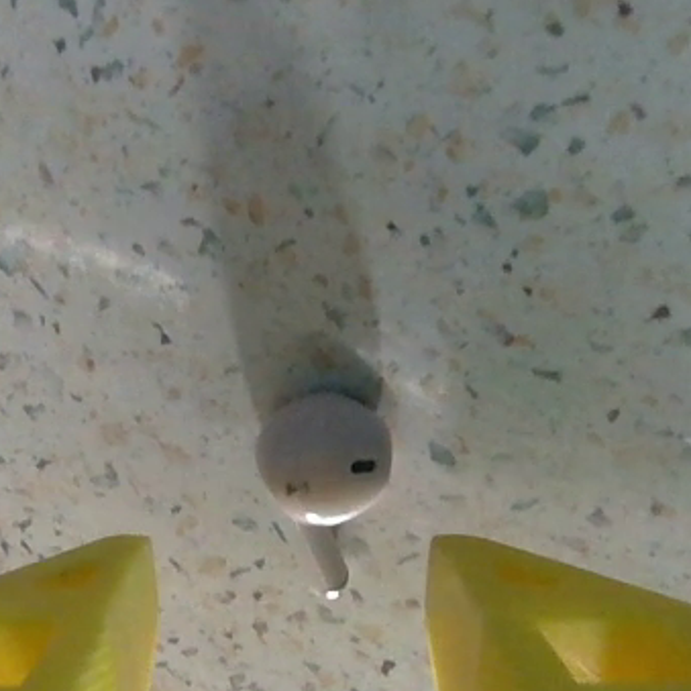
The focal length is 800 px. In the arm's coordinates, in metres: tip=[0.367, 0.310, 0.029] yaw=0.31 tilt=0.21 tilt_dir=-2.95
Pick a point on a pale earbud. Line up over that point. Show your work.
Pale earbud: pixel (327, 459)
Spot straight below the gripper: (301, 531)
Error right in the picture ~ 0.002 m
Error up in the picture ~ 0.011 m
Picture right, in the arm's axes = (cos(yaw), sin(yaw)) = (cos(0.31), sin(0.31)) = (0.952, 0.305)
Picture up, in the arm's axes = (-sin(yaw), cos(yaw)) = (-0.305, 0.952)
Move = error right * picture right + error up * picture up = 0.002 * (0.952, 0.305) + 0.011 * (-0.305, 0.952) = (-0.001, 0.011) m
Target = tip + move = (0.367, 0.310) + (-0.001, 0.011) = (0.366, 0.321) m
Distance to move = sqrt((-0.001)**2 + 0.011**2) = 0.011 m
Lined up before moving (within 0.02 m)? 0.011 < 0.02, so yes
